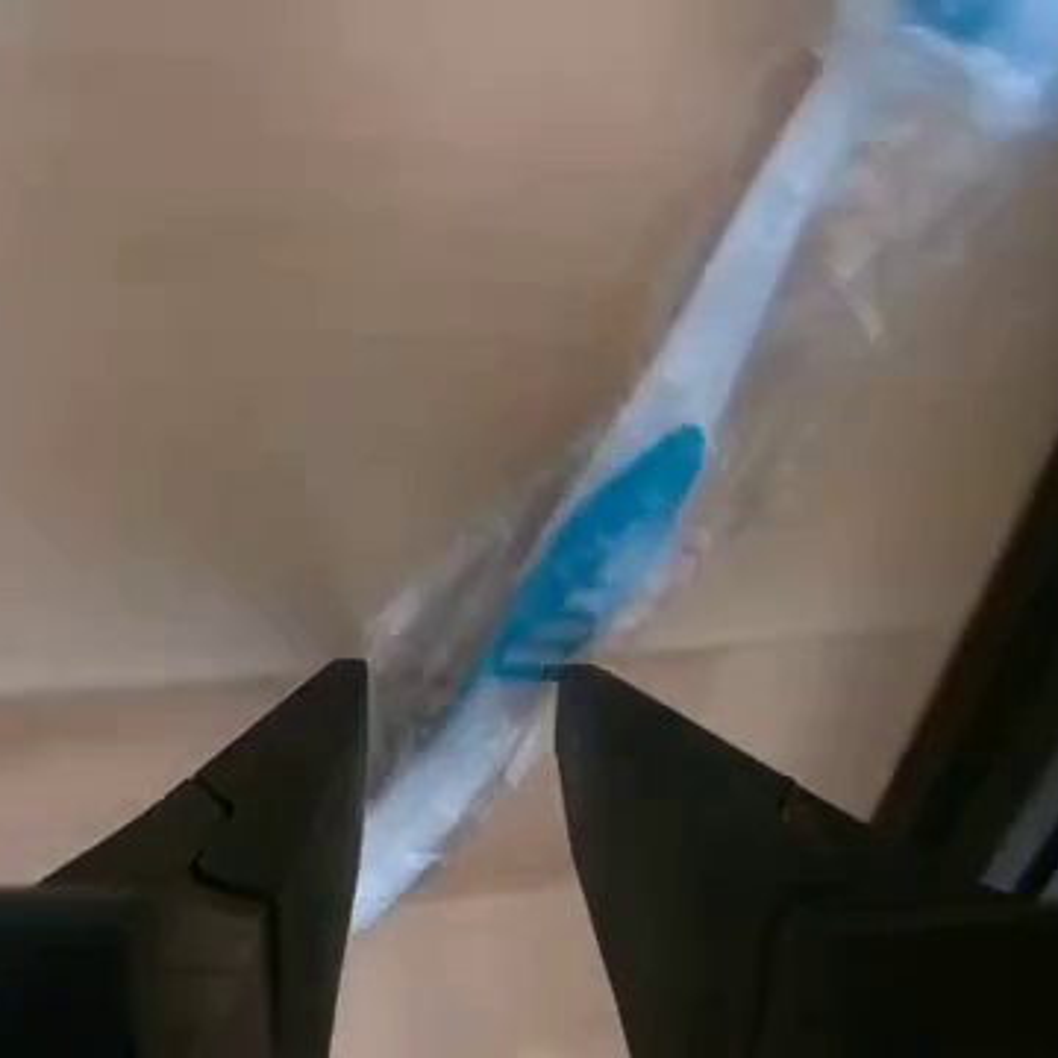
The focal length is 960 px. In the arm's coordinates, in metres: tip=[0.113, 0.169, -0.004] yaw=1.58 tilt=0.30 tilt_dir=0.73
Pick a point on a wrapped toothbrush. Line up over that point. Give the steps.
Wrapped toothbrush: pixel (636, 530)
Where the gripper would land: (469, 660)
Error right in the image ~ 0.018 m
Error up in the image ~ 0.016 m
Image right, in the arm's axes = (cos(yaw), sin(yaw)) = (cos(1.58), sin(1.58)) = (-0.009, 1.000)
Image up, in the arm's axes = (-sin(yaw), cos(yaw)) = (-1.000, -0.009)
Move = error right * image right + error up * image up = 0.018 * (-0.009, 1.000) + 0.016 * (-1.000, -0.009) = (-0.016, 0.018) m
New position = tip + move = (0.113, 0.169) + (-0.016, 0.018) = (0.097, 0.187) m
Distance to move = sqrt((-0.016)**2 + 0.018**2) = 0.024 m
Lined up to begin with (within 0.02 m)? 0.024 >= 0.02, so no
